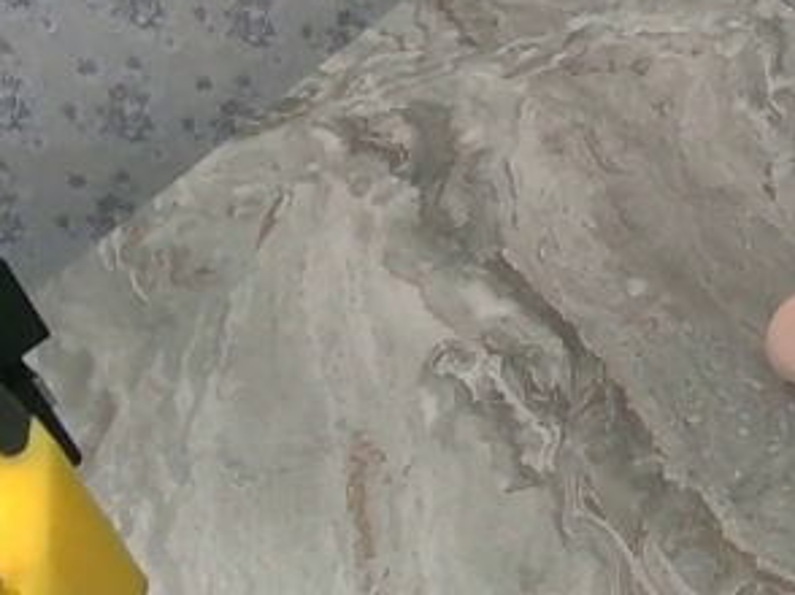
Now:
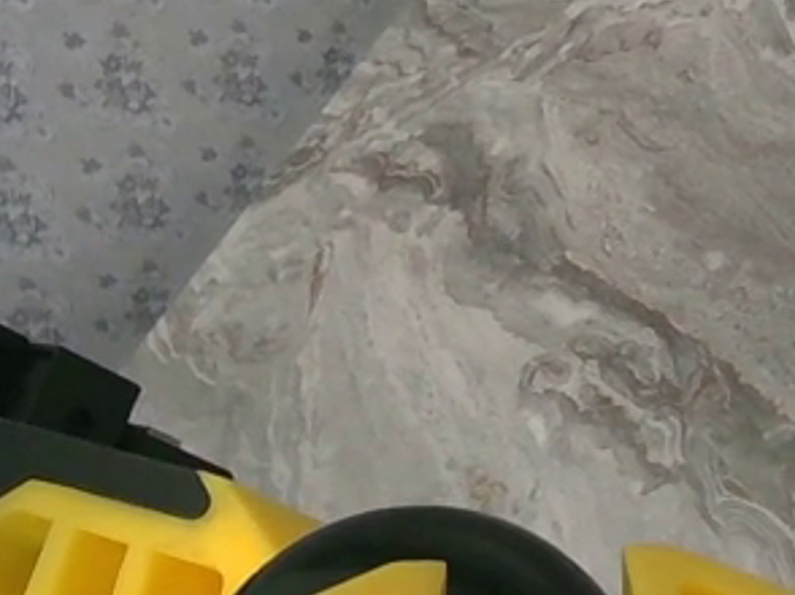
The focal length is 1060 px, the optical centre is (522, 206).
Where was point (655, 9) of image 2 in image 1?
[651, 39]
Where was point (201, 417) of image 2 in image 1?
[127, 328]
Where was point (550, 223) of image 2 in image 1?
[496, 218]
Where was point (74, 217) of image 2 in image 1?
[59, 112]
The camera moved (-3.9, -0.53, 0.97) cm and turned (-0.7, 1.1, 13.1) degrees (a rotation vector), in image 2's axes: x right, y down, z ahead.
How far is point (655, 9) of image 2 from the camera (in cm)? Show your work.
Match in image 1: (651, 39)
Lens distortion: small
With the camera's turn undone = (651, 39) rotated by (0.7, -1.1, -13.1) degrees = (588, 4)
Parallax in x = 588 − 655 = -67 px
Pixels from centre = 588 − 522 = 66 px
Depth = (focal length × move right − pixels from centre × move ahead) / parallax = (1060 × (-3.9) − 66 × 0.97) / (-67) = (-4134 − 64.02) / (-67) = -4198.02 / (-67) = 62.7 cm
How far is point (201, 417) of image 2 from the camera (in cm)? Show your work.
Match in image 1: (127, 328)
Lens distortion: small
With the camera's turn undone = (127, 328) rotated by (0.7, -1.1, -13.1) degrees = (141, 405)
Parallax in x = 141 − 201 = -60 px
Pixels from centre = 141 − 522 = -381 px
Depth = (focal length × move right − pixels from centre × move ahead) / parallax = (1060 × (-3.9) − (-381) × 0.97) / (-60) = (-4134 − (-369.57)) / (-60) = -3764.43 / (-60) = 62.7 cm
